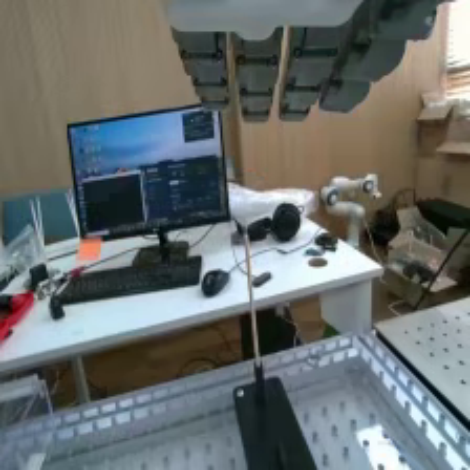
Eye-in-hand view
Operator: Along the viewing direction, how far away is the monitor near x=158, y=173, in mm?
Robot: ~1018 millimetres
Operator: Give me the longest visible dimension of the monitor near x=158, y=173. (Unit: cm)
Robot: ~54 centimetres
